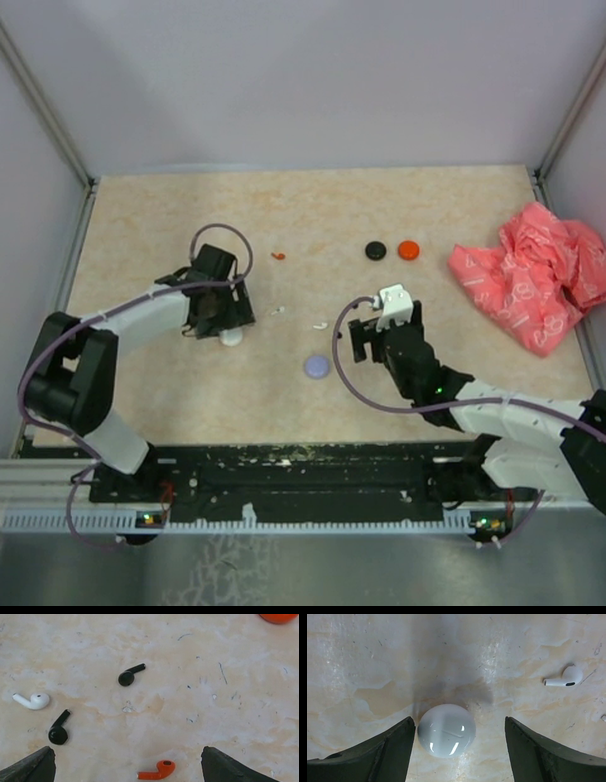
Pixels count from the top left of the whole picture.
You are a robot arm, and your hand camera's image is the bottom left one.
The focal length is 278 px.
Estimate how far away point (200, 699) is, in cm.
26.1
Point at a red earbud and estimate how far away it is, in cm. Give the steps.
Pixel: (160, 769)
Opposite edges: (141, 779), (175, 763)
Apparent span = √((175 - 141)² + (779 - 763)²) = 38 px
Actual span ≈ 3.1 cm
Depth = focal length × actual span / apparent span = 278 × 3.1 / 38 = 22.7 cm
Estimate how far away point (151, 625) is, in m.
0.289
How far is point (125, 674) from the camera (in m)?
0.256
